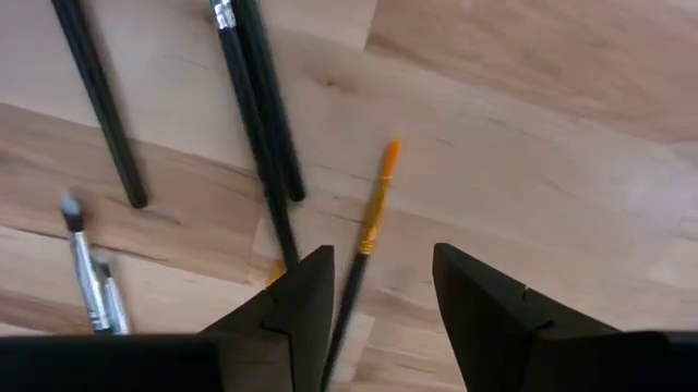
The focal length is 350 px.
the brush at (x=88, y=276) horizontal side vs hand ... Left
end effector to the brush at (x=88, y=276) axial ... 1.5 cm
